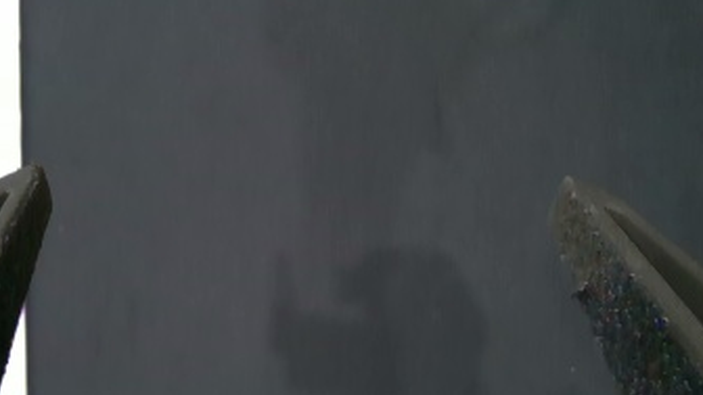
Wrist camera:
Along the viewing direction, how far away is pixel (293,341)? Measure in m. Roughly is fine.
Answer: 0.43 m from the camera.
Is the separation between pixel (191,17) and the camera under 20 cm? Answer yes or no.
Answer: No
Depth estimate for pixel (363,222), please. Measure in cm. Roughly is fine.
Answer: Depth: 43 cm.
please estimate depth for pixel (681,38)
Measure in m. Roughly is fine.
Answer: Pixel (681,38) sits about 0.42 m away.
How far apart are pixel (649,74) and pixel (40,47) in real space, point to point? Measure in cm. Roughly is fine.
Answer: Around 39 cm.
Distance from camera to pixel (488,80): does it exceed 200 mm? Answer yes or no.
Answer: Yes
